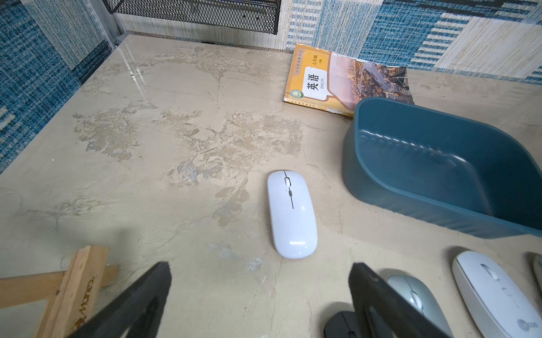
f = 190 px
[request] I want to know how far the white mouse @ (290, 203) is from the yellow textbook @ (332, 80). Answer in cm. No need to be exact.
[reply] About 29 centimetres, straight-line.
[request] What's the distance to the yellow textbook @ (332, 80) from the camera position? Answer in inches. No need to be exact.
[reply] 16 inches from the camera.
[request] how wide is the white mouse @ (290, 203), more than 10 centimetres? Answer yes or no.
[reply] No.
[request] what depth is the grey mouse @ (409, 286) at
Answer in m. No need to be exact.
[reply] The camera is 0.20 metres from the grey mouse @ (409, 286).
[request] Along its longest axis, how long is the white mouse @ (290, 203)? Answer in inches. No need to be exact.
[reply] Roughly 4 inches.
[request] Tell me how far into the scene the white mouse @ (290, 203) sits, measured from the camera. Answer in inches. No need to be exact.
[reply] The depth is 9 inches.
